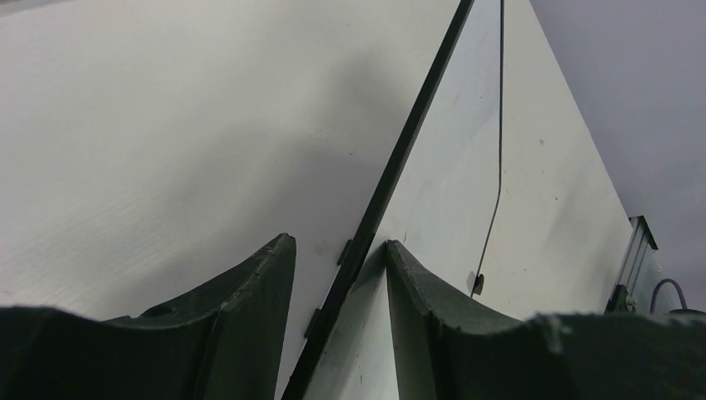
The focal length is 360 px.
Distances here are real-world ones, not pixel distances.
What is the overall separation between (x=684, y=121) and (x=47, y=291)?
0.911 meters

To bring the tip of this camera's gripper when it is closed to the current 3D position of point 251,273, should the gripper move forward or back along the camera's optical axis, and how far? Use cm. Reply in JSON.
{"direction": "back", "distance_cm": 4.8}

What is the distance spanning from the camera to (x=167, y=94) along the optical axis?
10.87 inches

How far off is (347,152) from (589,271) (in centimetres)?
51.9

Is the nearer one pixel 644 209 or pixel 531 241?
pixel 531 241

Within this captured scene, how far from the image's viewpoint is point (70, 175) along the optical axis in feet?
0.771

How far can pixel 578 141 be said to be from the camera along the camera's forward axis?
0.670m

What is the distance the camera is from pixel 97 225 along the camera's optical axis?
0.239m

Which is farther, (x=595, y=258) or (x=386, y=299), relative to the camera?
(x=595, y=258)

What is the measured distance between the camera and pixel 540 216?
55.4 cm

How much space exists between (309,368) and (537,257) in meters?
0.514

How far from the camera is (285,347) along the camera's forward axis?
0.299 meters

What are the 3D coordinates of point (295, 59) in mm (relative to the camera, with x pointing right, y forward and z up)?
(-53, 346, 140)

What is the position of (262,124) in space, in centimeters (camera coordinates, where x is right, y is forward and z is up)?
(-7.8, 31.8, 7.0)

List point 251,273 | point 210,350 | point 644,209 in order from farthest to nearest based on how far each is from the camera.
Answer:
point 644,209, point 251,273, point 210,350

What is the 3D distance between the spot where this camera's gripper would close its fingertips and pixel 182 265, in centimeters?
16.8

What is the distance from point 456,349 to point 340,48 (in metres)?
0.380

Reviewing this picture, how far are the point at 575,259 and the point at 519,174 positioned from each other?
19.2 centimetres

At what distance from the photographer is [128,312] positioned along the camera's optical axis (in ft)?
0.793

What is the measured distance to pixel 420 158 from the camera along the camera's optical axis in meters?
0.165

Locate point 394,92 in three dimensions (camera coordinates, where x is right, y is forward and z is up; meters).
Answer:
(0.050, 0.415, 0.129)

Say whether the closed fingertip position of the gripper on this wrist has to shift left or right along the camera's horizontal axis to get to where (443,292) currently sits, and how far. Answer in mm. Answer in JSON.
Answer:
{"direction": "right", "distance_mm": 28}

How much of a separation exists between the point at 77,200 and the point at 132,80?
95mm

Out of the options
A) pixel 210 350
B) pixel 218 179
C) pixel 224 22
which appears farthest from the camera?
pixel 224 22

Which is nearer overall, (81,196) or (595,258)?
(81,196)

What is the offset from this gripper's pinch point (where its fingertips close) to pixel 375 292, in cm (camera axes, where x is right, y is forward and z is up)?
(1.5, -0.8, -1.7)

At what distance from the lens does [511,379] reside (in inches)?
1.56
